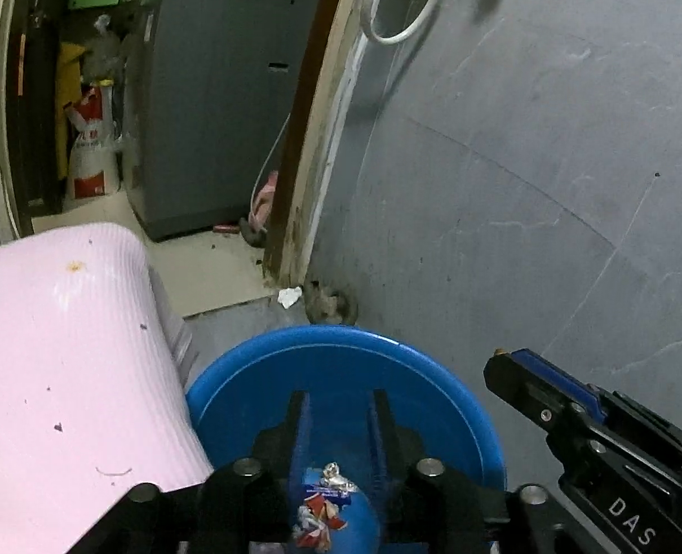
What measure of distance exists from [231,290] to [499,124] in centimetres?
79.3

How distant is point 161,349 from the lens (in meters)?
0.18

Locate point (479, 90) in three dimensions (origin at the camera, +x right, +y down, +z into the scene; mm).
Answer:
(259, -356, 545)

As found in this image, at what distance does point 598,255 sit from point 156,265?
1.10m

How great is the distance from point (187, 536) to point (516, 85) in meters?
0.68

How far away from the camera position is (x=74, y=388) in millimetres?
126

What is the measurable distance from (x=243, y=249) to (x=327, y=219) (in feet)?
1.20

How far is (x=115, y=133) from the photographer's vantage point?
1.15 meters

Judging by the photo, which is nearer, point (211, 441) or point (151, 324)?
point (151, 324)

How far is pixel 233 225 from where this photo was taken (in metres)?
1.19

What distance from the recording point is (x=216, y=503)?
0.06m

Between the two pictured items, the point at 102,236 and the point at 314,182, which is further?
the point at 314,182

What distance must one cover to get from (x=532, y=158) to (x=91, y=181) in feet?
5.00

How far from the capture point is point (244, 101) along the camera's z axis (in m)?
0.93

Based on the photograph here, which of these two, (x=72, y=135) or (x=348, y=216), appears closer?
(x=348, y=216)

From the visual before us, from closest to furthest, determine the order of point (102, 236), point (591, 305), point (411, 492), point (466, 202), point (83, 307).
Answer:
1. point (411, 492)
2. point (83, 307)
3. point (102, 236)
4. point (591, 305)
5. point (466, 202)

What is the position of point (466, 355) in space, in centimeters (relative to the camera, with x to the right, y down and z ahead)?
(26.6, 16.1, 68.3)

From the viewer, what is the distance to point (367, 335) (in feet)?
1.11

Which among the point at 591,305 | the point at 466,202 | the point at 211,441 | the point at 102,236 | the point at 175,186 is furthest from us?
the point at 175,186

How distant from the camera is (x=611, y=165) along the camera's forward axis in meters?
0.39

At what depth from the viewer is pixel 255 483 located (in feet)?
0.22

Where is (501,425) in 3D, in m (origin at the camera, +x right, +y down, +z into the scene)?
(0.336, 0.300, 0.614)

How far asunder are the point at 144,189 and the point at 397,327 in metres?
0.83
